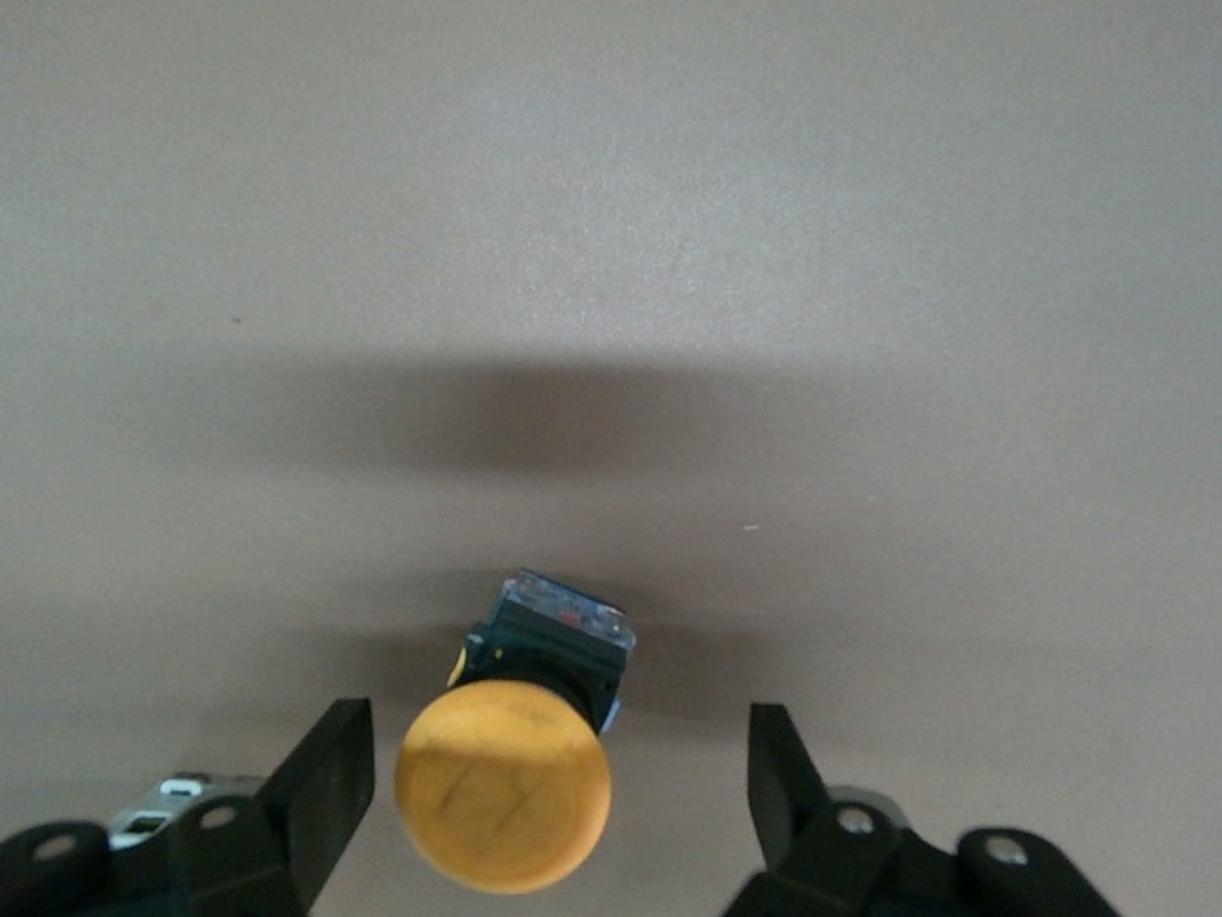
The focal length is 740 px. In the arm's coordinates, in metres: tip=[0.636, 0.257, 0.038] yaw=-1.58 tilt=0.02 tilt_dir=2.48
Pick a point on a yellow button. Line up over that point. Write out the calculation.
Yellow button: pixel (503, 778)
Where the gripper would land: (567, 730)
Error right in the image ≈ -0.008 m
Error up in the image ≈ 0.009 m (measured parallel to the ground, though from here the point appears below the landing spot)
Image right, in the arm's axes = (cos(yaw), sin(yaw)) = (cos(-1.58), sin(-1.58)) = (-0.009, -1.000)
Image up, in the arm's axes = (-sin(yaw), cos(yaw)) = (1.000, -0.009)
Move = error right × image right + error up × image up = -0.008 × (-0.009, -1.000) + 0.009 × (1.000, -0.009) = (0.009, 0.008) m
Goal = tip + move = (0.636, 0.257) + (0.009, 0.008) = (0.645, 0.265) m
Distance to move = √(0.009² + 0.008²) = 0.012 m
Lined up before moving (within 0.02 m)? 0.012 < 0.02, so yes
